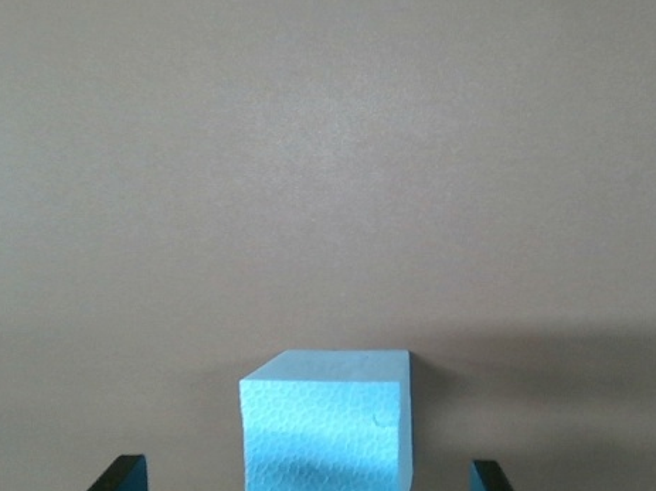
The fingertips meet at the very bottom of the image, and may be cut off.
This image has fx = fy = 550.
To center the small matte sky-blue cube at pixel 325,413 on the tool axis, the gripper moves 0.1 inches right and 0.4 inches up.
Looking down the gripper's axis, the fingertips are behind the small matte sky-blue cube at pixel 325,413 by 0.8 inches.
